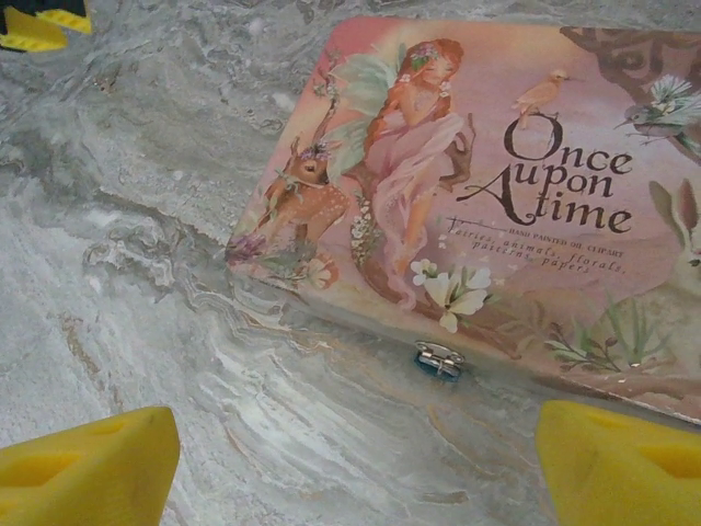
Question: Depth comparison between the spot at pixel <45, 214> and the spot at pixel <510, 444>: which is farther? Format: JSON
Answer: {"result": "spot at pixel <45, 214>"}

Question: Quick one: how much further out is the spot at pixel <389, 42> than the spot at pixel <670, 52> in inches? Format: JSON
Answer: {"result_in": 1.9}

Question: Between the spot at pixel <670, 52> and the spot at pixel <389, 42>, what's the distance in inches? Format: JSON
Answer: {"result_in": 5.6}

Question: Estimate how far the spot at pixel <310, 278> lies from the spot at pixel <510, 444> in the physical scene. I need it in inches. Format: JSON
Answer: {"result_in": 5.7}

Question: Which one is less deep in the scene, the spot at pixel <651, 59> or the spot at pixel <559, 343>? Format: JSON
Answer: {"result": "spot at pixel <559, 343>"}

